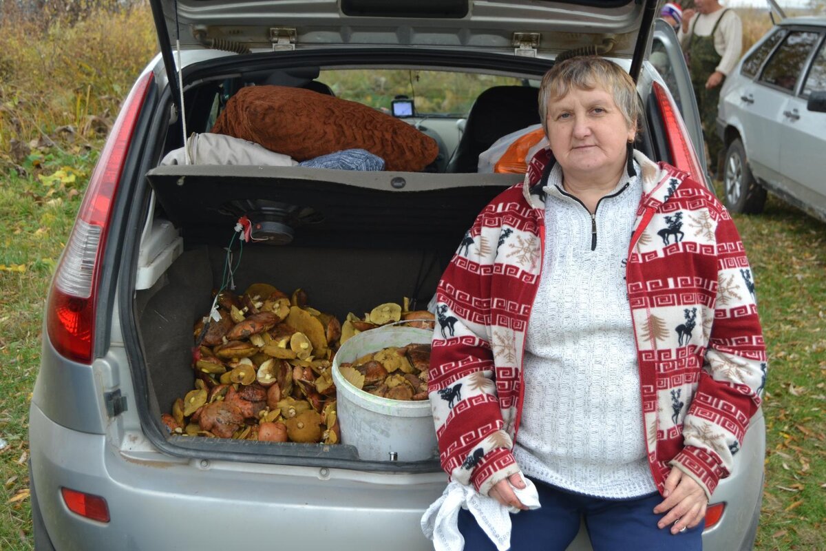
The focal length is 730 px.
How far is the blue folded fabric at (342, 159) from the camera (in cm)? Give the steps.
Opposite edges: (300, 162), (384, 161)
Real span: about 28.3 cm
Span in the image = sqrt((384 - 300)^2 + (162 - 161)^2) = 84 px
Distance from the camera = focal length * real span / span in the image = 730 * 28.3 / 84 = 245.9 cm
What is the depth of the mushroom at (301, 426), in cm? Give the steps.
Opposite edges: (285, 426), (321, 426)
Real span: about 10.7 cm
Span in the image = 321 - 285 = 36 px
Distance from the camera = focal length * real span / span in the image = 730 * 10.7 / 36 = 217.0 cm
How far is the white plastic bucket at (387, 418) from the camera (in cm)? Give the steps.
Opposite edges: (384, 326), (384, 461)
Real span: about 36.1 cm
Span in the image = 461 - 326 = 135 px
Distance from the camera = focal length * real span / span in the image = 730 * 36.1 / 135 = 195.2 cm
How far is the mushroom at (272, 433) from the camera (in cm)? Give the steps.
Opposite edges: (257, 431), (287, 433)
Real span: about 8.8 cm
Span in the image = sqrt((287 - 257)^2 + (433 - 431)^2) = 30 px
Distance from the camera = focal length * real span / span in the image = 730 * 8.8 / 30 = 214.1 cm
